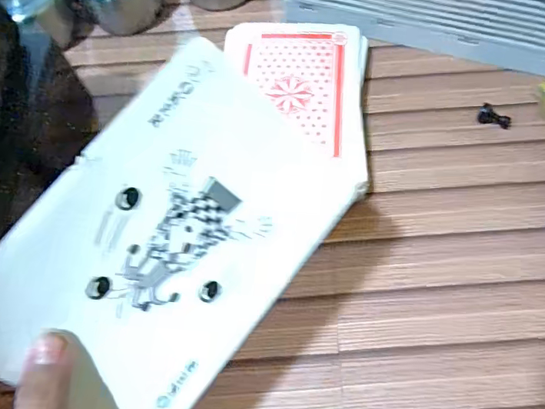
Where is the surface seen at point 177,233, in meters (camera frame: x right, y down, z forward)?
(-0.049, 0.015, 0.253)

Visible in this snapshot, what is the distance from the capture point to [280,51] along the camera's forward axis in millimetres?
435

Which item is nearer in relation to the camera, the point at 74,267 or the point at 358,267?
the point at 74,267

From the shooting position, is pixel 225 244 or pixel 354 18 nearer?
pixel 225 244

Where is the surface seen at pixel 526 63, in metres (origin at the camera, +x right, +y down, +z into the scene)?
(0.241, -0.134, 0.411)

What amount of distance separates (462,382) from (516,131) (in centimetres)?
22.3

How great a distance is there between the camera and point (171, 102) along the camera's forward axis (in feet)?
0.795

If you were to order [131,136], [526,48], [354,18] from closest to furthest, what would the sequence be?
[131,136] → [526,48] → [354,18]

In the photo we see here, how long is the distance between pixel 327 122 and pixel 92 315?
0.783ft

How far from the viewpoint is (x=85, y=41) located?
51.0 centimetres

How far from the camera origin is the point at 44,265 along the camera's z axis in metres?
0.232

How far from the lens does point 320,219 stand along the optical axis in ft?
0.878

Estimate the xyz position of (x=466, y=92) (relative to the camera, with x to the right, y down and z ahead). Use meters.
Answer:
(0.186, -0.107, 0.421)

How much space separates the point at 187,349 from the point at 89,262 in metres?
0.068

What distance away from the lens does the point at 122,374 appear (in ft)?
0.821

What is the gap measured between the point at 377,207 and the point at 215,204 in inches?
6.68

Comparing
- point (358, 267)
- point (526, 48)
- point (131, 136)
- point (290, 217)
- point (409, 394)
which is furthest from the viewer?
point (526, 48)

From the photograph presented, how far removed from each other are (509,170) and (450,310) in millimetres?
140

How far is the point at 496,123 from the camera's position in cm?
39.6

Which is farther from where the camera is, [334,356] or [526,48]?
[526,48]

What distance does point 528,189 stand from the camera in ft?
1.218

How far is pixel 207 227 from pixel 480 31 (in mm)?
330

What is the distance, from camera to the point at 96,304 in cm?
24.5
